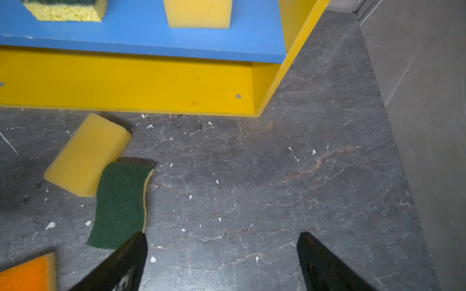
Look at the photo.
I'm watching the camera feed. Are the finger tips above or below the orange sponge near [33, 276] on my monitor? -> above
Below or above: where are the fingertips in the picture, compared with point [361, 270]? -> above
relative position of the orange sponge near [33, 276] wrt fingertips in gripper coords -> left by 241 millimetres, then down by 147 millimetres, then forward by 57 millimetres
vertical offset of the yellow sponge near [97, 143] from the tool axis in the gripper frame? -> down by 28 millimetres
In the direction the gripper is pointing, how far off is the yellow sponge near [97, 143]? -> approximately 175 millimetres
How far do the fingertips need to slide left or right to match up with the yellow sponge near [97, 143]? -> left by 196 millimetres
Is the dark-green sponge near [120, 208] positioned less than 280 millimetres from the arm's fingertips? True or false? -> true
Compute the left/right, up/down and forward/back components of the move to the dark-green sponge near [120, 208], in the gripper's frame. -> left by 145 millimetres, then down by 95 millimetres, then forward by 113 millimetres
